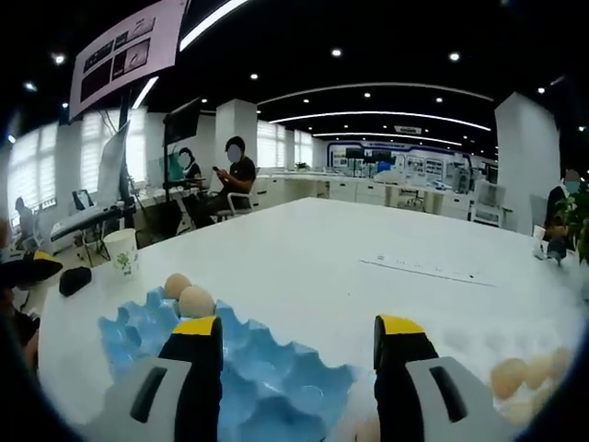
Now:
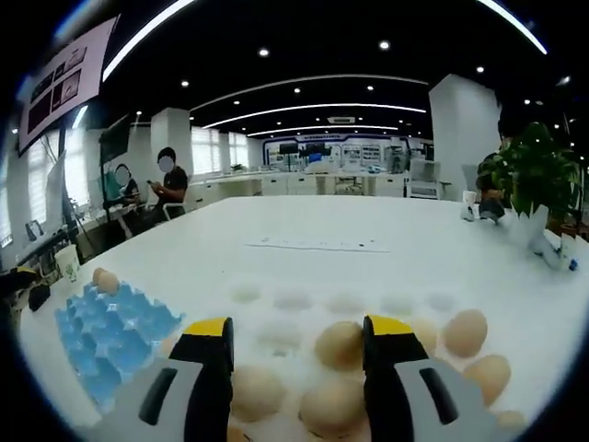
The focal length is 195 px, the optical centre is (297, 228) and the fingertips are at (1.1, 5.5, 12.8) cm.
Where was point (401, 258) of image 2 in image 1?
[502, 294]
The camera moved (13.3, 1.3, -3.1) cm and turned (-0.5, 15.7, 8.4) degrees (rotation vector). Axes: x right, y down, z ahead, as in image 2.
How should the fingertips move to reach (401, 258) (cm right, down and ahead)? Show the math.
Same point in image 1: (502, 294)
Lens distortion: too large to triangulate
Depth ~ 30.9 cm
Right of the camera ~ 18.5 cm
Down from the camera ~ 5.3 cm
From the fingertips = (right, down, depth) - fingertips = (18.5, 5.3, 30.9) - (1.1, 5.5, 12.8) = (17.4, -0.2, 18.1) cm
Between the fingers? no
